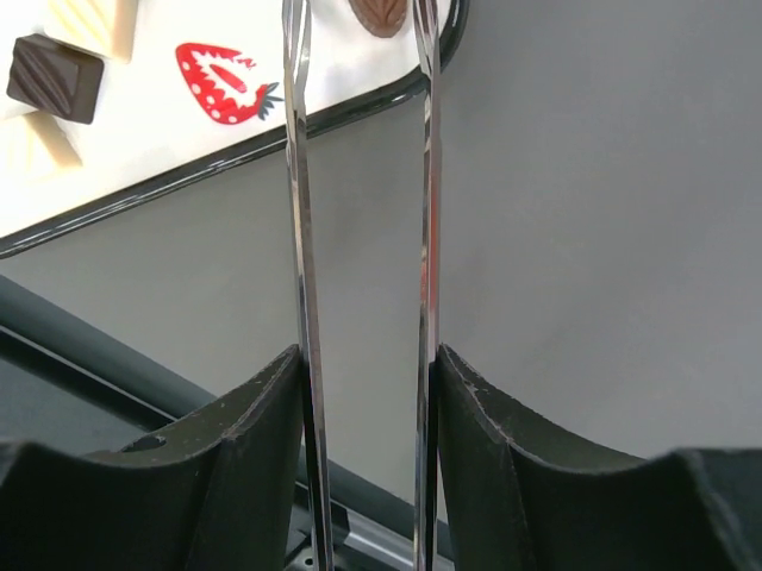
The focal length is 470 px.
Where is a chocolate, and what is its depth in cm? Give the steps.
Location: (54, 76)
Opposite edges: (43, 109), (66, 47)
Size in the image = √((66 − 43)² + (109 − 47)²) = 66 px
Real size ≈ 2.6 cm
Depth = focal length × real size ÷ size in the image = 470 × 2.6 ÷ 66 = 18.5 cm
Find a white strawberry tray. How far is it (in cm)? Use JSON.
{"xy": [199, 89], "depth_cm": 19.5}
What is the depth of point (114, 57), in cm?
18.1
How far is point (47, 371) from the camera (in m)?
0.244
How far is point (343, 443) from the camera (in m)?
0.278
